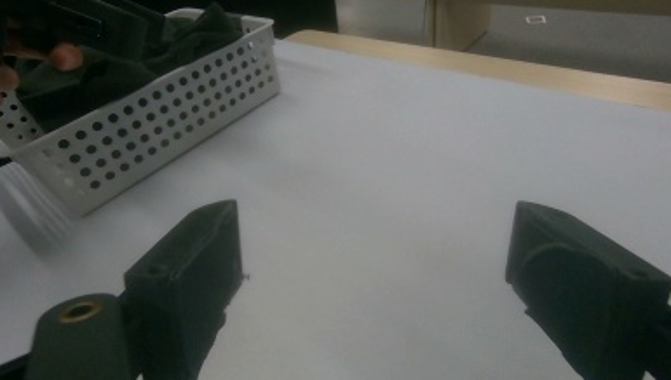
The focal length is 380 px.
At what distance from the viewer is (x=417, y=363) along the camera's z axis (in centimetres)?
21.3

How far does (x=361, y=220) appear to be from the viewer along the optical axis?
0.301 metres

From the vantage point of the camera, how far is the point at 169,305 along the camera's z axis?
0.064m

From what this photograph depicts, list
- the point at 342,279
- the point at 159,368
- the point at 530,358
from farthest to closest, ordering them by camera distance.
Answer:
the point at 342,279 → the point at 530,358 → the point at 159,368

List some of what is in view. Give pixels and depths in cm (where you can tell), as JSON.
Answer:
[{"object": "dark cloth", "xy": [122, 67]}, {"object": "basket", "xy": [154, 119], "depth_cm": 36.7}]

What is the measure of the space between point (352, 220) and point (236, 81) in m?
0.226

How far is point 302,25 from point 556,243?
118.8 cm

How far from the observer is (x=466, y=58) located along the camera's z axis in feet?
1.747

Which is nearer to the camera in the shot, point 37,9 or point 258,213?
point 37,9

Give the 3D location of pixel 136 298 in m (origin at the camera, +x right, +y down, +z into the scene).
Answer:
(-0.034, 0.019, 0.065)

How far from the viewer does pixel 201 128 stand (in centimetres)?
40.9

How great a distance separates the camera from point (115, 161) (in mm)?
355

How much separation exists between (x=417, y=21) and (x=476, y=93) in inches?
53.31

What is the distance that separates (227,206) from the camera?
0.091 meters

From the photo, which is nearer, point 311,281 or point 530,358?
point 530,358

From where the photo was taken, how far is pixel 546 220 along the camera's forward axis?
3.26 inches

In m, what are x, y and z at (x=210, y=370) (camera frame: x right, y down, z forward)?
(-0.076, 0.110, 0.227)

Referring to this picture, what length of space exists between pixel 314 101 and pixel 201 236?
39.1cm
